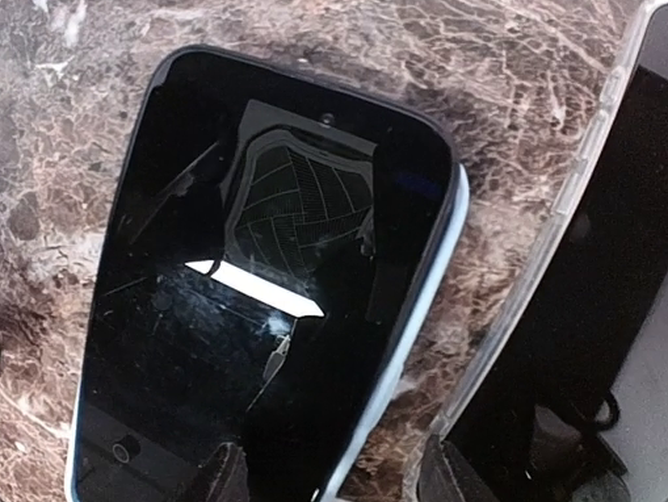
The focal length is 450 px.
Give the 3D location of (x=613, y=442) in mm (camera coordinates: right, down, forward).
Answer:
(70, 48, 91)

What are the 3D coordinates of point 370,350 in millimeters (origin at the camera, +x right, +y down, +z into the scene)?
(8, 21, 92)

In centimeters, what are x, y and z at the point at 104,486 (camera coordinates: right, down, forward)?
(-6.9, 7.2, 11.1)

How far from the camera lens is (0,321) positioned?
13.0 centimetres

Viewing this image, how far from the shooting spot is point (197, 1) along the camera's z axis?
4.34 inches

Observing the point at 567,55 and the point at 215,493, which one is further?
the point at 567,55

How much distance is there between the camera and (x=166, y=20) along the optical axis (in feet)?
0.368

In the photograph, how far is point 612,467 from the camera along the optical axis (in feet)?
0.299

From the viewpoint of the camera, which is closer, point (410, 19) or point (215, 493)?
point (215, 493)

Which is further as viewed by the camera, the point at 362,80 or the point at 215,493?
the point at 362,80

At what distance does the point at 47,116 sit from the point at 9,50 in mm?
39

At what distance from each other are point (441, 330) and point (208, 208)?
61 mm

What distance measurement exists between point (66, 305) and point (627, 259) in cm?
15.5

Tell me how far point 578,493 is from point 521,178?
82 millimetres

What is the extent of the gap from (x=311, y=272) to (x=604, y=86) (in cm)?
8.6

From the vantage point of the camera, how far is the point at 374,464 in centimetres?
11.0

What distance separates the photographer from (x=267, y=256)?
3.69 inches

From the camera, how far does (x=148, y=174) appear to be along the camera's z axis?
0.316 ft

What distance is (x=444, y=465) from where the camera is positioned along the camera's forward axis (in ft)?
0.271

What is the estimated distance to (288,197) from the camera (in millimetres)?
92

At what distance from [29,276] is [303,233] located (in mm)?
101
